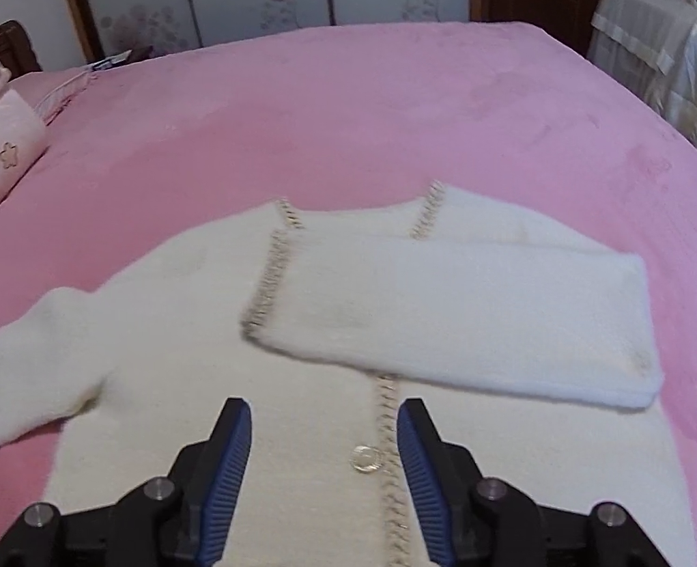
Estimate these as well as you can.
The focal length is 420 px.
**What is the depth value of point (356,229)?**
The camera is 0.454 m from point (356,229).

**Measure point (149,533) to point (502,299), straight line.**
Best guess: 0.360 m.

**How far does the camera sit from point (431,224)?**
I'd estimate 0.450 m.

